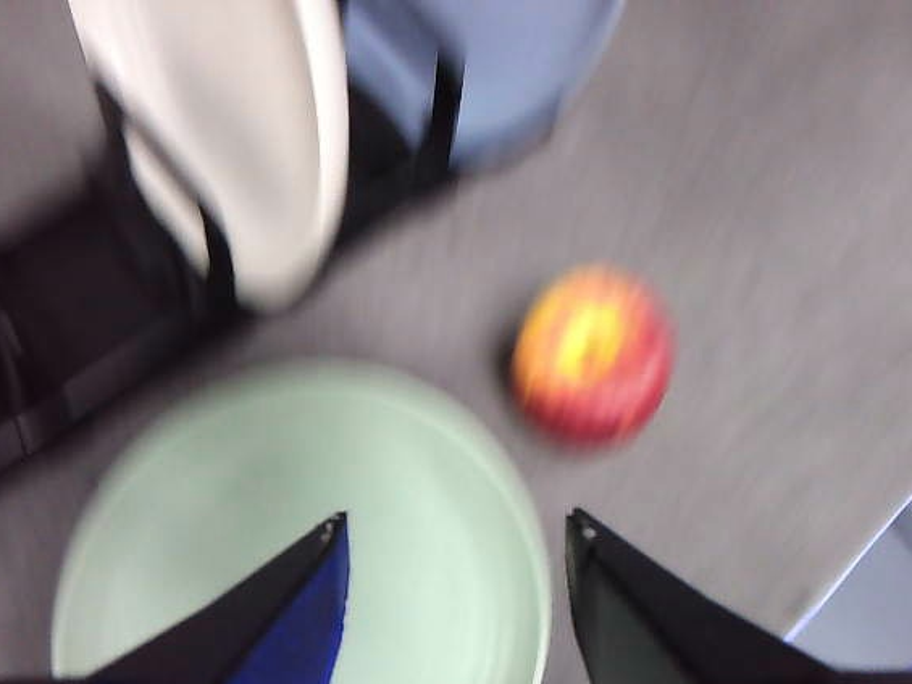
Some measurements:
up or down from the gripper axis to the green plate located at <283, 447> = down
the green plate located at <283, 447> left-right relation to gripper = left
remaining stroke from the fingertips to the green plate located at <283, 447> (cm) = 19.8
